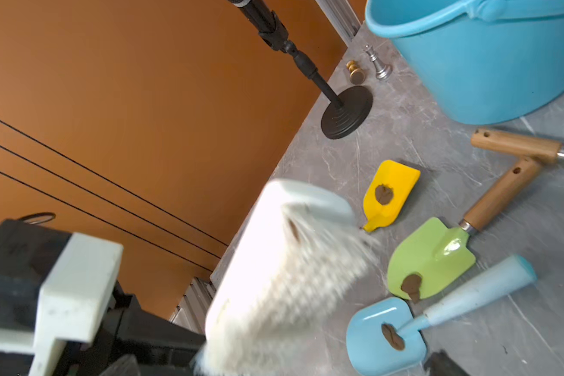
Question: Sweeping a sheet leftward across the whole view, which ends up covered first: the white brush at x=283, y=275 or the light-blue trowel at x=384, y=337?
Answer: The light-blue trowel

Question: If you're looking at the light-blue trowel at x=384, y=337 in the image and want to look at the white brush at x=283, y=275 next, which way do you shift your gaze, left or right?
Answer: Left

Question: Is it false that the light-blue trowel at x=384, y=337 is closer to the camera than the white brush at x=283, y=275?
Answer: Yes

